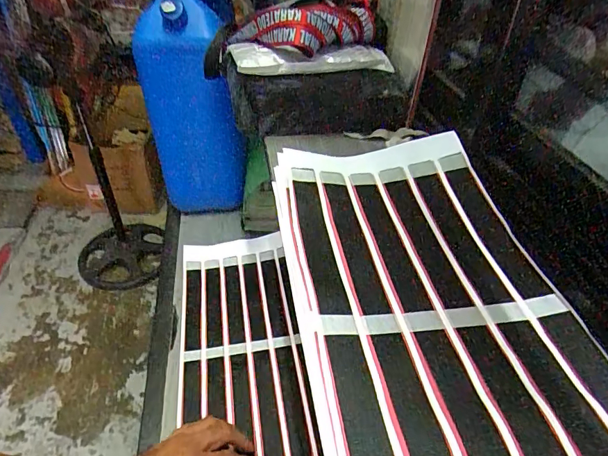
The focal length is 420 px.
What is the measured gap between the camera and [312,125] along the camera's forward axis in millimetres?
616

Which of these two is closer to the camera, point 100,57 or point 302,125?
point 302,125

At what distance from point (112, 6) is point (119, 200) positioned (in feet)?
3.285

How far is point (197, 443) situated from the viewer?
0.476 metres

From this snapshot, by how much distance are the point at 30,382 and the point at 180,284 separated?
109.4cm

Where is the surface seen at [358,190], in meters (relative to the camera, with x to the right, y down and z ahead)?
(0.061, -0.042, 0.477)

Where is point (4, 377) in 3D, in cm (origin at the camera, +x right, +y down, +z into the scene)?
(-104.5, 52.3, 146.5)

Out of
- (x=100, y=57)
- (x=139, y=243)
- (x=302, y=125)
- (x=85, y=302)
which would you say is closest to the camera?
(x=302, y=125)

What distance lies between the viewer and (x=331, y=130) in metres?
0.621

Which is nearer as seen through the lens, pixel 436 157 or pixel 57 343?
pixel 436 157

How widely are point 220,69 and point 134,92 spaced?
1.926m

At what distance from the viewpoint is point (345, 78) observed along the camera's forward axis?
56.5cm

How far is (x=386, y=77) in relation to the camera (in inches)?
22.91

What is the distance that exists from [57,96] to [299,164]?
2.414 meters

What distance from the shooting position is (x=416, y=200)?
472 millimetres

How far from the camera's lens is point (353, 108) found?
1.933ft

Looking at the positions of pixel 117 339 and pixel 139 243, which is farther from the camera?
pixel 139 243

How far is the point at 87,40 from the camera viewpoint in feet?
7.269

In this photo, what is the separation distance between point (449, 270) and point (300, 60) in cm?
32.1

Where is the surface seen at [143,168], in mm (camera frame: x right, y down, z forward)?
(-866, -322, 2270)

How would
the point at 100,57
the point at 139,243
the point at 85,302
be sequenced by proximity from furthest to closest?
the point at 100,57 > the point at 139,243 > the point at 85,302

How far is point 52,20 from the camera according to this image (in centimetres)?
224.9

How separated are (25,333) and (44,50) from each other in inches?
64.29
